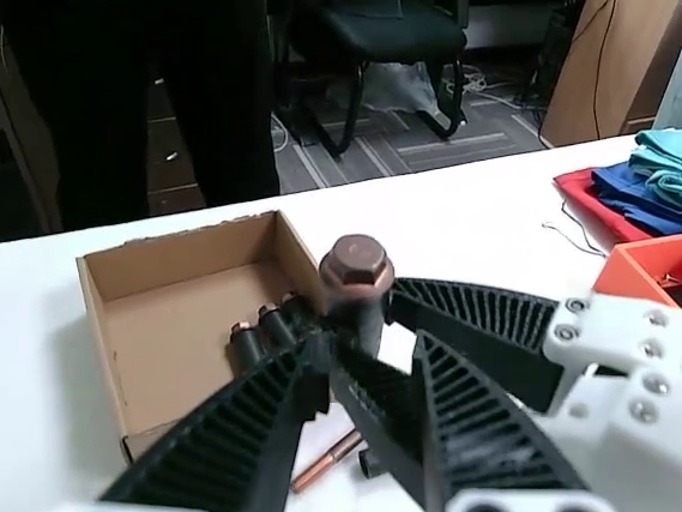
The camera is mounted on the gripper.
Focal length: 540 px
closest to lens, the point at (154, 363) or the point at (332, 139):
point at (154, 363)
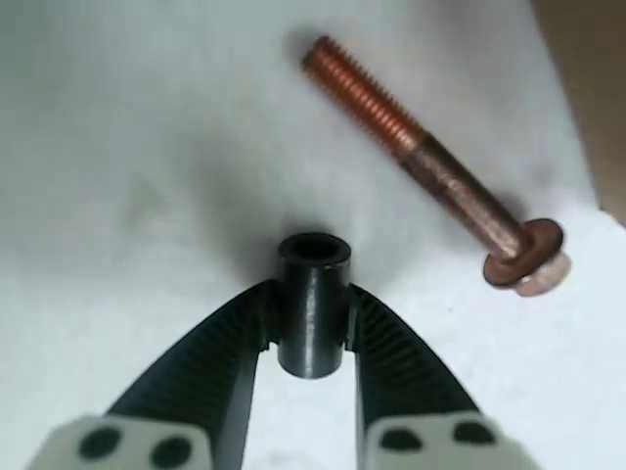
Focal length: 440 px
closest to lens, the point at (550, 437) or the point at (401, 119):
point at (401, 119)
